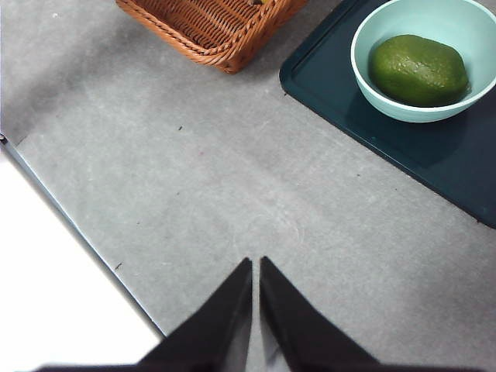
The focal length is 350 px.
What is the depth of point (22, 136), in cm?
43.5
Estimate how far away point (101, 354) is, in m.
0.32
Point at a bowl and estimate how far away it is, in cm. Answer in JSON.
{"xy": [364, 53], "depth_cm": 31.4}
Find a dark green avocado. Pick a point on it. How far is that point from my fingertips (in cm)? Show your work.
Where the fingertips would meet: at (257, 268), depth ≈ 12.3 cm
Dark green avocado: at (418, 70), depth ≈ 29.0 cm
Ahead = object depth - fingertip depth = 29.0 - 12.3 = 16.7 cm
Right of the fingertips ≈ 13.4 cm
Down from the fingertips ≈ -12.4 cm
Total distance = sqrt(ahead^2 + right^2 + down^2) = sqrt(16.7^2 + 13.4^2 + (-12.4)^2) = 24.7 cm
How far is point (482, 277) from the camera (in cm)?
27.4
